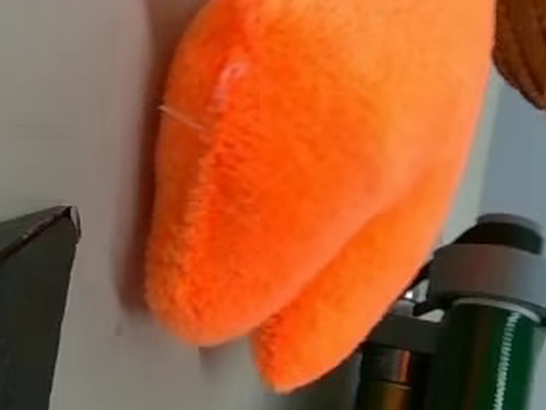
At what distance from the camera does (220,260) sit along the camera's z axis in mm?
114

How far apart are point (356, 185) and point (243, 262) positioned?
21mm

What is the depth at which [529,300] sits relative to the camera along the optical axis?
8.07 inches

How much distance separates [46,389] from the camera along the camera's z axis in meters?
0.087

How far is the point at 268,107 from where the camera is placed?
10.8cm

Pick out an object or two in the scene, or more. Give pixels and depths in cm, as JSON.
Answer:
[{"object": "toy", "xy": [317, 126], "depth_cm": 11.0}]

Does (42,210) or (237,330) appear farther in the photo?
(237,330)

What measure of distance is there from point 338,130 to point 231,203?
0.062 ft

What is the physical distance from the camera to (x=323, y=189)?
0.372ft

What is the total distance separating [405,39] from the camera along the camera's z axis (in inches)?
4.67

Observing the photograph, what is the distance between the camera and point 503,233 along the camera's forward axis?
0.704ft

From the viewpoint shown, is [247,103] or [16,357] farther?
[247,103]

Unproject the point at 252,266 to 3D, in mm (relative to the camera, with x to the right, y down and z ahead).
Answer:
(-3, 9, 116)

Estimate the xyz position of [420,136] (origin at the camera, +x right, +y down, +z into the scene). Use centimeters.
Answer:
(2.4, -1.1, 12.3)

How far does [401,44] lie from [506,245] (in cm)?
11.0

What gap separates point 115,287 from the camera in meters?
0.118

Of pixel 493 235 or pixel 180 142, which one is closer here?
pixel 180 142

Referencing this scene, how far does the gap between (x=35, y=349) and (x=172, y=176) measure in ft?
0.123
